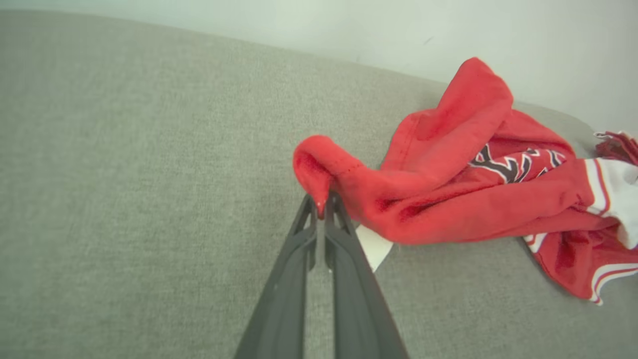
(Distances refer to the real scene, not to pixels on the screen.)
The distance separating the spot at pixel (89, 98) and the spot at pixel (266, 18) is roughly 305 mm.
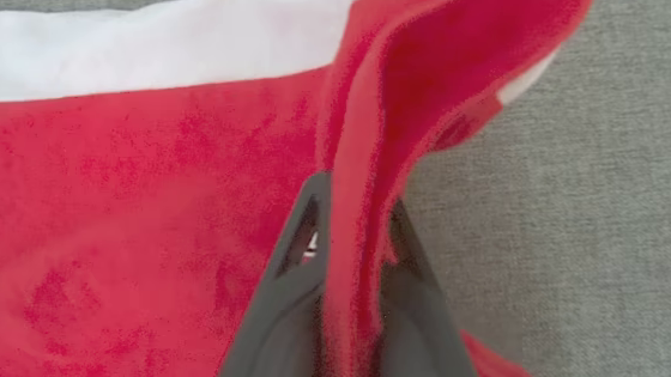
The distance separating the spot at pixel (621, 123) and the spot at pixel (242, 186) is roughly 103 mm.
